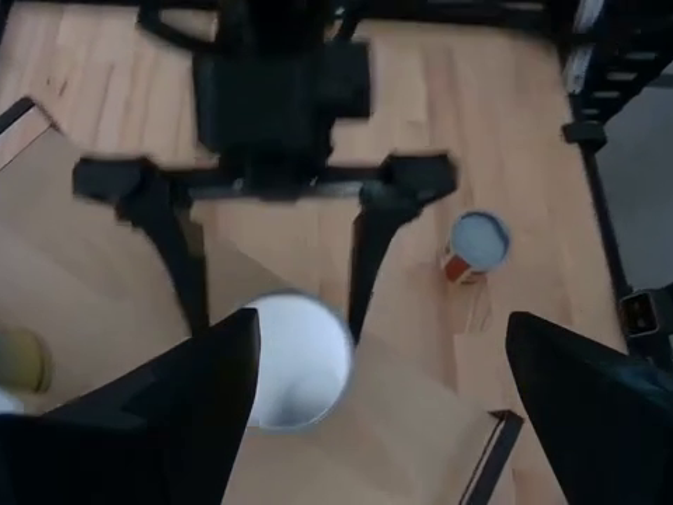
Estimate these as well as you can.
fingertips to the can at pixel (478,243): 37.6 centimetres
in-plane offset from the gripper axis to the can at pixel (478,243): 11.8 centimetres to the right, 9.0 centimetres down
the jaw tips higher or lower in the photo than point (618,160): lower
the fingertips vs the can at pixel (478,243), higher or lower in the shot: lower
